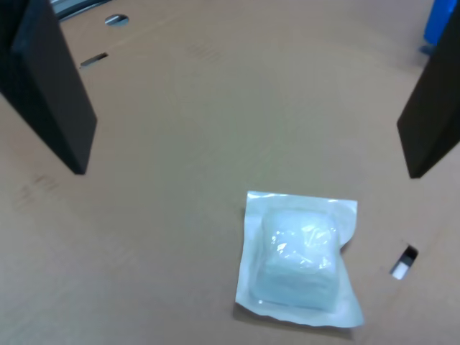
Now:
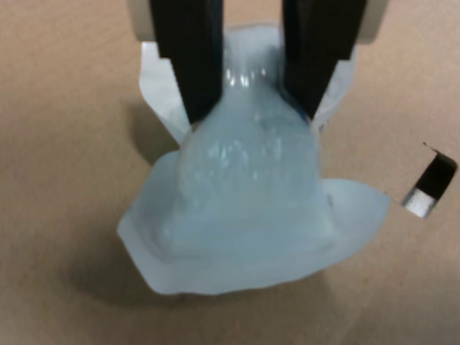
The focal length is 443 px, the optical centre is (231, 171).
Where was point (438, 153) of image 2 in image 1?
[409, 245]
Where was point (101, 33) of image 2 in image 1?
[232, 177]
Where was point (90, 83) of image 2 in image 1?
[233, 208]
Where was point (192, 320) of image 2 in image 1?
[300, 325]
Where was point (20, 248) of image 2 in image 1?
[223, 294]
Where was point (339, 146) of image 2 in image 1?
[360, 241]
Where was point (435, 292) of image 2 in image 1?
[404, 313]
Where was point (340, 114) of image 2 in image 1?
[359, 222]
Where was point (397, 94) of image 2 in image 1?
[389, 209]
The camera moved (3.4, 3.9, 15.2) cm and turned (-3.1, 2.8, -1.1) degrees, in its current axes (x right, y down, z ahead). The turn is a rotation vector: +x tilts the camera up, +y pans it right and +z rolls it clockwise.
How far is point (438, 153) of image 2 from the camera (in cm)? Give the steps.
Same point in image 1: (409, 245)
Lens distortion: small
Without the rotation = (409, 245) rotated by (3.1, -2.8, 1.1) degrees = (382, 223)
Parallax in y = 223 - 153 = 70 px
Pixels from centre = 223 - 171 = 52 px
Depth = (focal length * move down - pixels from centre * move ahead) / parallax = (443 * 3.9 - 52 * 15.2) / 70 = (1727.7 - 790.4) / 70 = 937.3 / 70 = 13.4 cm
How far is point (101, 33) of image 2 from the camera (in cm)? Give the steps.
Same point in image 1: (232, 177)
Lens distortion: small
Without the rotation = (232, 177) rotated by (3.1, -2.8, 1.1) degrees = (210, 153)
Parallax in y = 153 - 33 = 120 px
Pixels from centre = 153 - 171 = -18 px
Depth = (focal length * move down - pixels from centre * move ahead) / parallax = (443 * 3.9 - (-18) * 15.2) / 120 = (1727.7 - (-273.6)) / 120 = 2001.3 / 120 = 16.7 cm
